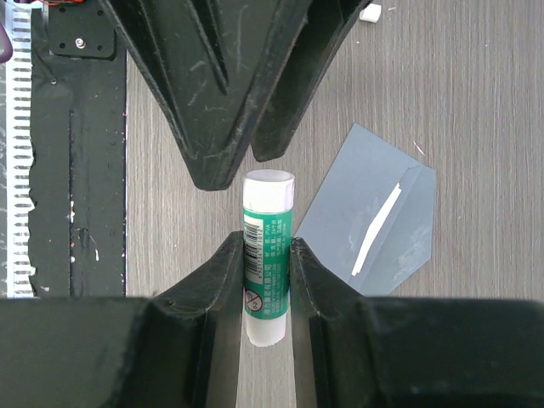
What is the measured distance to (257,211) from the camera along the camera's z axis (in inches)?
4.77

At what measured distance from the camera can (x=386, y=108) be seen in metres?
0.436

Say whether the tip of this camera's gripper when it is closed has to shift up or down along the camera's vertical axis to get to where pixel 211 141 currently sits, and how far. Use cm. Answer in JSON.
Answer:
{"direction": "up", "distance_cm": 3.8}

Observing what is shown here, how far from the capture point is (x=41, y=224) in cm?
37.8

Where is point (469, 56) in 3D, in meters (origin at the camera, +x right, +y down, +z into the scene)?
(0.269, -0.202, 0.452)

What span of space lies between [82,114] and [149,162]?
0.093m

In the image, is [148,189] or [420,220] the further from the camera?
[420,220]

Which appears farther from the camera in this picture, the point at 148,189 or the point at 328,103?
the point at 328,103

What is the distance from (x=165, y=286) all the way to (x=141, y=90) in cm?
23.6

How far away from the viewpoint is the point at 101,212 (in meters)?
0.389

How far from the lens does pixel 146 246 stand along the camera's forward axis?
0.397 metres

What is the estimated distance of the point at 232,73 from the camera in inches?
3.88

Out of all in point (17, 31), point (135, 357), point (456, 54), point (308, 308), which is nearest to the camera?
point (135, 357)

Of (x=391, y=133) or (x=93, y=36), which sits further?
(x=391, y=133)

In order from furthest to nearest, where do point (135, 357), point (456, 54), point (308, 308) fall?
point (456, 54) → point (308, 308) → point (135, 357)

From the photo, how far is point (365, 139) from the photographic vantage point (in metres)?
0.432

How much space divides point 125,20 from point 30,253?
38.3 centimetres

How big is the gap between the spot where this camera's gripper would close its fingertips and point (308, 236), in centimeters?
27.9

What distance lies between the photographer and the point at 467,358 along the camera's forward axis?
0.101 feet

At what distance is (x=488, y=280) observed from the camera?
463mm

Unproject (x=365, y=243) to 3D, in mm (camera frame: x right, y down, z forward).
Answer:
(121, 52, 433)

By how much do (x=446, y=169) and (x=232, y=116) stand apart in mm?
427

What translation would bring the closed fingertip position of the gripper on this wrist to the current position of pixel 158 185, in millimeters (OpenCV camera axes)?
(-135, -39, 249)

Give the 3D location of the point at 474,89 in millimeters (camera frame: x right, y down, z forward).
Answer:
(277, -157, 454)

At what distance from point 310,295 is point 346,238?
35.9 centimetres

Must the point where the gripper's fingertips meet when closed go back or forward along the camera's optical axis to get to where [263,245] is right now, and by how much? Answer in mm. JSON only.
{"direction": "back", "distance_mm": 24}

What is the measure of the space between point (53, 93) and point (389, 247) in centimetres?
45.0
